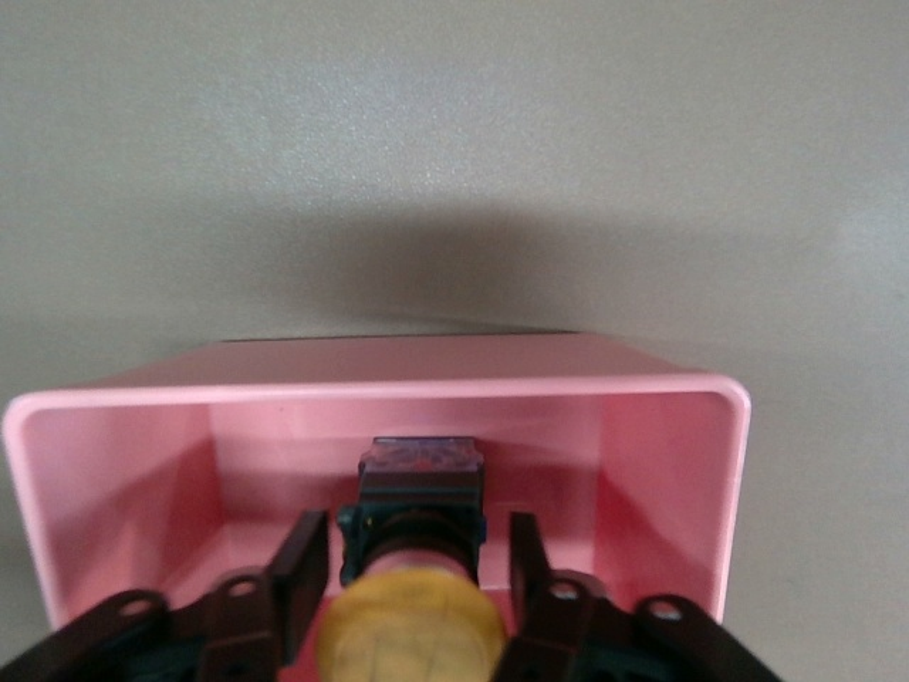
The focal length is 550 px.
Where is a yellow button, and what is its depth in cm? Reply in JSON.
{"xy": [409, 625], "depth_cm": 10.6}
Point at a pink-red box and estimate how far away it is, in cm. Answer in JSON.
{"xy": [385, 388], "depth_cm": 11.1}
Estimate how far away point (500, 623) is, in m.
0.110
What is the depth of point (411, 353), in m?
0.148
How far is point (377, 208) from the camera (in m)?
0.169
